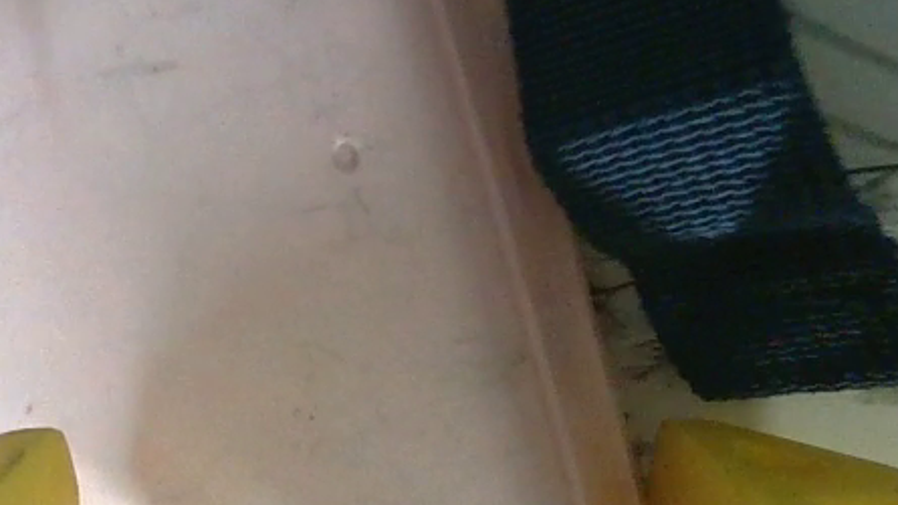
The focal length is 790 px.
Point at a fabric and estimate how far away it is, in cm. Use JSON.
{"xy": [677, 136], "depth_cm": 7.4}
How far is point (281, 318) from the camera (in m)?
0.088
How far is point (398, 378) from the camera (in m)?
0.083
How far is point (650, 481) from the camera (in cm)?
9.4
